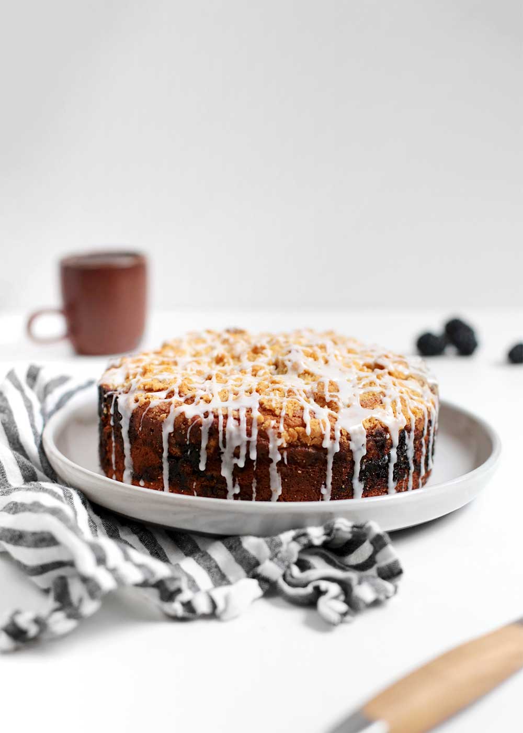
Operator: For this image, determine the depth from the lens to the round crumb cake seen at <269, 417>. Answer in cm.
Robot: 69.4cm
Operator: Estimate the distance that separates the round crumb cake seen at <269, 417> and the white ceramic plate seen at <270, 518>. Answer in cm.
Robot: 6.8cm
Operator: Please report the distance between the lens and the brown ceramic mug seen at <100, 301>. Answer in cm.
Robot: 117.1cm
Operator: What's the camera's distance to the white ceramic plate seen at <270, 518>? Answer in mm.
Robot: 655mm
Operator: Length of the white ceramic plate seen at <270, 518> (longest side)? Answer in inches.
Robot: 9.8in
